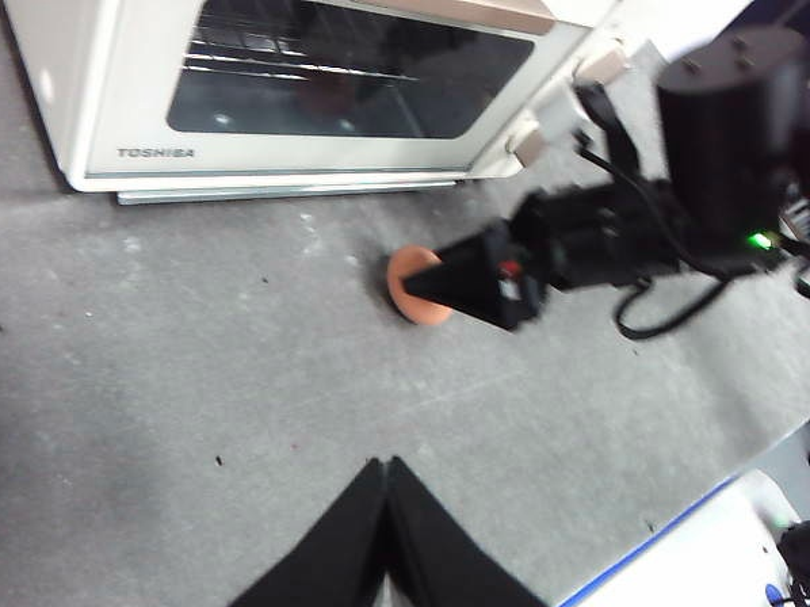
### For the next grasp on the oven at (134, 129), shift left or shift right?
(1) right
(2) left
2

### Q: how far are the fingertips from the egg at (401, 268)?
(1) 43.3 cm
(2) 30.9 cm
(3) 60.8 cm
2

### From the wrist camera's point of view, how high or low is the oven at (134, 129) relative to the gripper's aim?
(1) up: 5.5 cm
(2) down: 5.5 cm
1

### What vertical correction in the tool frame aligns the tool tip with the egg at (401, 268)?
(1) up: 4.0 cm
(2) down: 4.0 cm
2

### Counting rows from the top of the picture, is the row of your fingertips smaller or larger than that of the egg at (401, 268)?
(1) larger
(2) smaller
1

